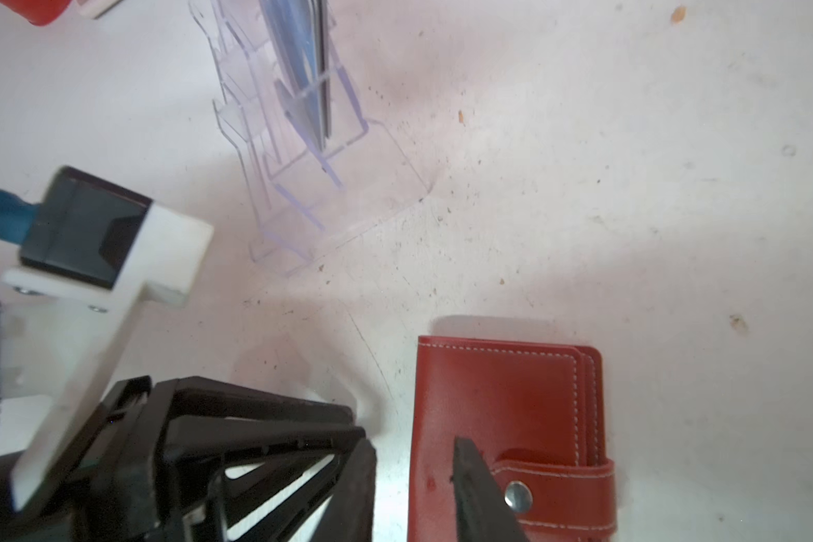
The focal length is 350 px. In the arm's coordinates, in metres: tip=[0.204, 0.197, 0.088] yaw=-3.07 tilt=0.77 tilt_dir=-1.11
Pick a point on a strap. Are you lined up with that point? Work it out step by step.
Strap: pixel (573, 505)
Spot straight below the gripper: (454, 417)
Error right in the image: about 0.043 m
Error up in the image: about -0.025 m
Image right, in the arm's axes = (cos(yaw), sin(yaw)) = (cos(-3.07), sin(-3.07)) = (-0.997, -0.072)
Image up, in the arm's axes = (-sin(yaw), cos(yaw)) = (0.072, -0.997)
Move = error right * image right + error up * image up = 0.043 * (-0.997, -0.072) + (-0.025) * (0.072, -0.997) = (-0.045, 0.022) m
Goal = tip + move = (0.204, 0.197) + (-0.045, 0.022) = (0.159, 0.219) m
Length of the move = sqrt((-0.045)^2 + 0.022^2) = 0.050 m
Lined up (within 0.02 m)? 0.050 >= 0.02, so no
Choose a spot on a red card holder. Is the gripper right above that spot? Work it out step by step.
Red card holder: pixel (511, 395)
Spot straight below the gripper: (454, 417)
Error right in the image: about 0.024 m
Error up in the image: about 0.009 m
Image right, in the arm's axes = (cos(yaw), sin(yaw)) = (cos(-3.07), sin(-3.07)) = (-0.997, -0.072)
Image up, in the arm's axes = (-sin(yaw), cos(yaw)) = (0.072, -0.997)
Move = error right * image right + error up * image up = 0.024 * (-0.997, -0.072) + 0.009 * (0.072, -0.997) = (-0.023, -0.011) m
Goal = tip + move = (0.204, 0.197) + (-0.023, -0.011) = (0.181, 0.186) m
Length of the move = sqrt((-0.023)^2 + (-0.011)^2) = 0.025 m
Lined up (within 0.02 m)? 0.025 >= 0.02, so no
